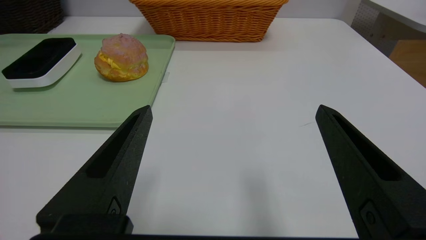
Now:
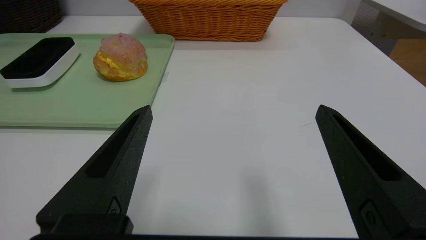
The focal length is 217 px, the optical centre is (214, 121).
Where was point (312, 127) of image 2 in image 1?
[312, 128]
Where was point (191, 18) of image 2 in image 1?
[192, 19]
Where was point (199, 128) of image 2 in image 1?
[199, 128]
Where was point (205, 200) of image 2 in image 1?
[206, 200]
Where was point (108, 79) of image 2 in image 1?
[109, 79]
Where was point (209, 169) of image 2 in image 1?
[210, 169]
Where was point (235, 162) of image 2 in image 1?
[235, 162]
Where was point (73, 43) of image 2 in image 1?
[74, 43]
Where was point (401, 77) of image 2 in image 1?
[400, 77]
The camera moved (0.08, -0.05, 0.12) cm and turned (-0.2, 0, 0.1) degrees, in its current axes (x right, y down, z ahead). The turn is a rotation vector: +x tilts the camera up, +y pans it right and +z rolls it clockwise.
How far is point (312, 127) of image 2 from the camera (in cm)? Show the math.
Match in image 1: (312, 128)
Lens distortion: small
Corrected for the turn = (312, 128) rotated by (0.2, 0, -0.1) degrees = (312, 127)
Disparity in x = 312 − 312 = 0 px, too small to triangulate
Estimated depth ≈ 26.4 cm
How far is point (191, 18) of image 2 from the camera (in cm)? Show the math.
Match in image 1: (192, 19)
Lens distortion: small
Corrected for the turn = (192, 19) rotated by (0.2, 0, -0.1) degrees = (192, 18)
Disparity in x = 192 − 191 = 1 px, too small to triangulate
Estimated depth ≈ 40.9 cm
